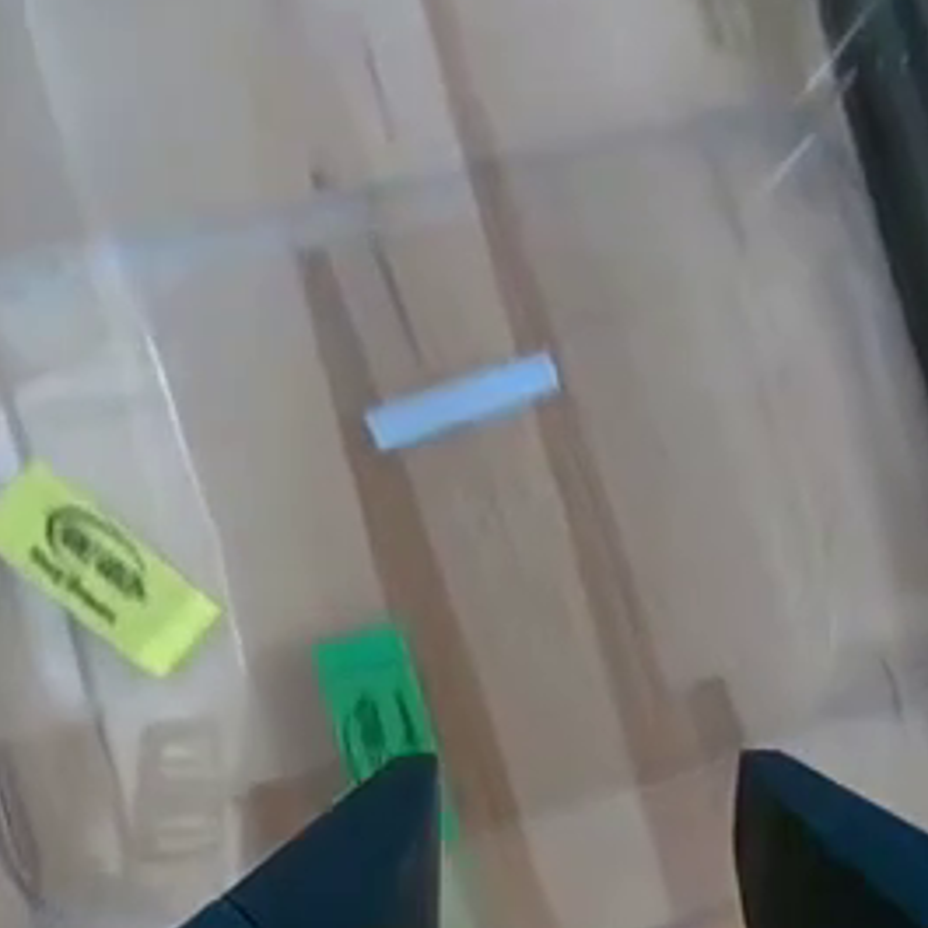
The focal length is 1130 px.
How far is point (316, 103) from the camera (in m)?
0.256
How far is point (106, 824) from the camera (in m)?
0.240
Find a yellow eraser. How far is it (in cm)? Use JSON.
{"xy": [99, 558], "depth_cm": 23.9}
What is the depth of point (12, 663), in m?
0.239
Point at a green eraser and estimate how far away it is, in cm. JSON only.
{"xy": [372, 712], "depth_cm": 24.5}
